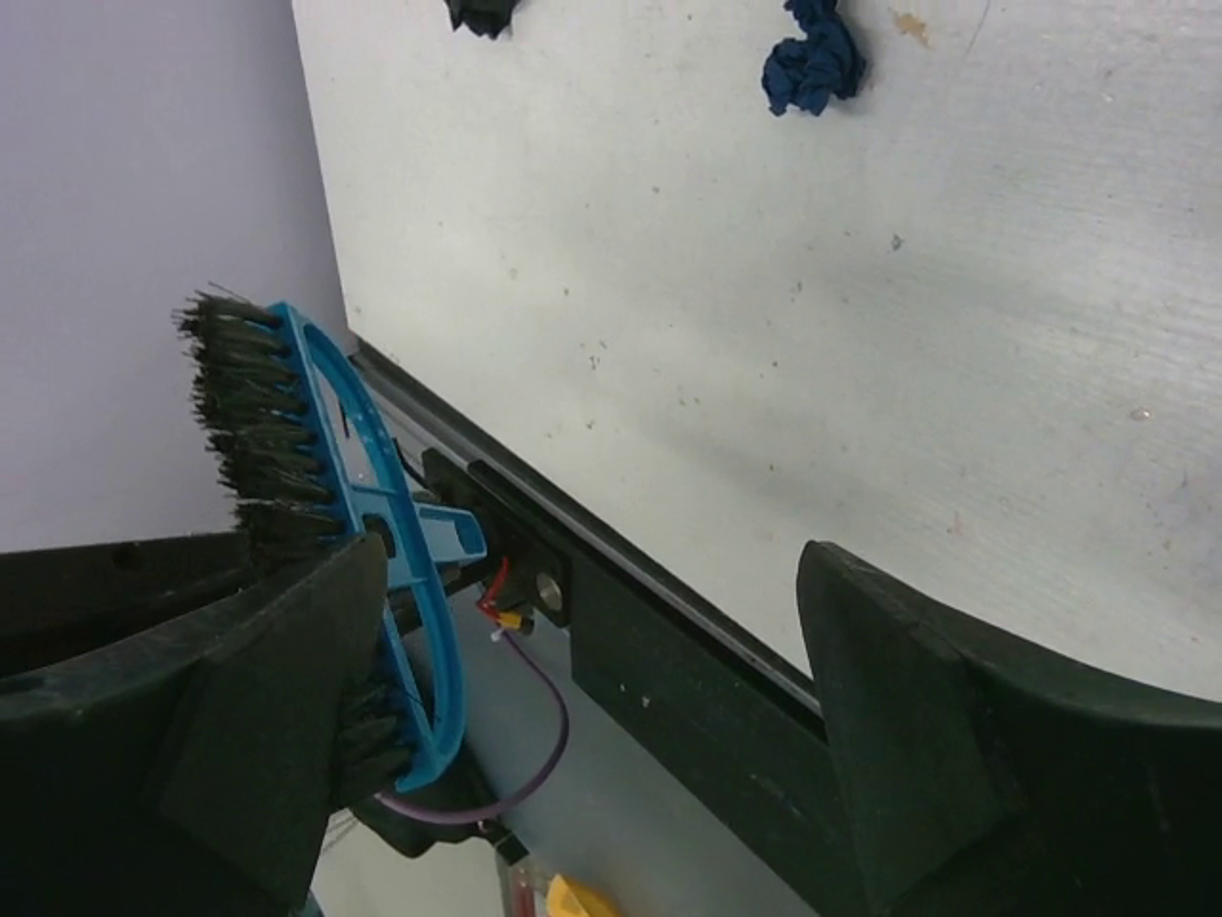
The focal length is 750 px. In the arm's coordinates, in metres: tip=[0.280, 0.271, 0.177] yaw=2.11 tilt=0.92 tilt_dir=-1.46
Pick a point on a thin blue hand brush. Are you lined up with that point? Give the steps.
Thin blue hand brush: pixel (264, 362)
Spot straight below the gripper: (1002, 340)
Offset right in the image ≈ -0.067 m
Offset up in the image ≈ 0.028 m, after correcting for the viewing angle (in raw pixels, the point is below the landing spot)
Image right, in the arm's axes = (cos(yaw), sin(yaw)) = (cos(2.11), sin(2.11)) = (-0.513, 0.858)
Image up, in the arm's axes = (-sin(yaw), cos(yaw)) = (-0.858, -0.513)
Move = offset right × image right + offset up × image up = -0.067 × (-0.513, 0.858) + 0.028 × (-0.858, -0.513) = (0.010, -0.072) m
Target = tip + move = (0.280, 0.271) + (0.010, -0.072) = (0.290, 0.199) m
Length of the move = √(0.010² + (-0.072)²) = 0.073 m
Lined up (within 0.02 m)? 0.073 ≥ 0.02, so no
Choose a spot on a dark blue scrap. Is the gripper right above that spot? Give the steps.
Dark blue scrap: pixel (812, 67)
Spot straight below the gripper: (1002, 340)
Offset right in the image ≈ -0.073 m
Offset up in the image ≈ 0.078 m
Image right, in the arm's axes = (cos(yaw), sin(yaw)) = (cos(2.11), sin(2.11)) = (-0.513, 0.858)
Image up, in the arm's axes = (-sin(yaw), cos(yaw)) = (-0.858, -0.513)
Move = offset right × image right + offset up × image up = -0.073 × (-0.513, 0.858) + 0.078 × (-0.858, -0.513) = (-0.029, -0.103) m
Target = tip + move = (0.280, 0.271) + (-0.029, -0.103) = (0.251, 0.168) m
Length of the move = √((-0.029)² + (-0.103)²) = 0.107 m
Lined up (within 0.02 m)? 0.107 ≥ 0.02, so no
